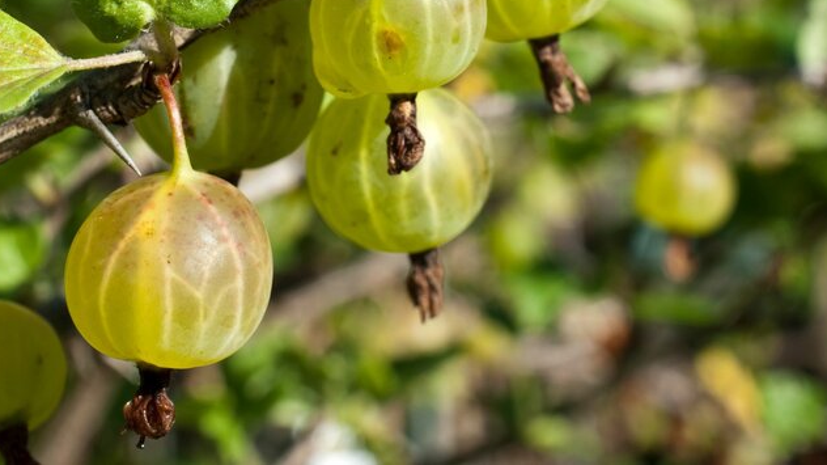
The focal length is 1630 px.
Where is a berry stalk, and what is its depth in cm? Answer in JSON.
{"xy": [174, 125], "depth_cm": 13.9}
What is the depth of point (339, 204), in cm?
15.8
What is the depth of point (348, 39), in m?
0.140
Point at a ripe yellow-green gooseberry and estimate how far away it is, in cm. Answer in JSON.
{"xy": [170, 267], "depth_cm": 13.5}
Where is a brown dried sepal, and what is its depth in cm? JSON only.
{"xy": [151, 406], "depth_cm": 14.1}
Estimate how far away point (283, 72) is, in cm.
15.5
